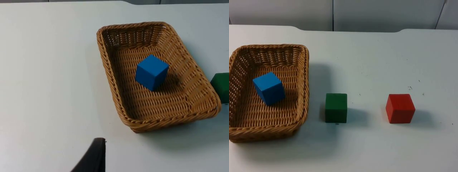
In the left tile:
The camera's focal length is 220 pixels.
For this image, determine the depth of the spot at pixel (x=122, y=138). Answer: Estimated at 43.5 centimeters.
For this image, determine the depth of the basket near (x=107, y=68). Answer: Estimated at 46.4 centimeters.
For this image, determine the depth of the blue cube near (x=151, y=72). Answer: Estimated at 46.4 centimeters.
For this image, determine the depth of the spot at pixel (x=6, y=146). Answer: Estimated at 41.2 centimeters.
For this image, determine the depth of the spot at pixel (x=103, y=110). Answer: Estimated at 47.2 centimeters.
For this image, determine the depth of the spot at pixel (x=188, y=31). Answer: Estimated at 67.1 centimeters.
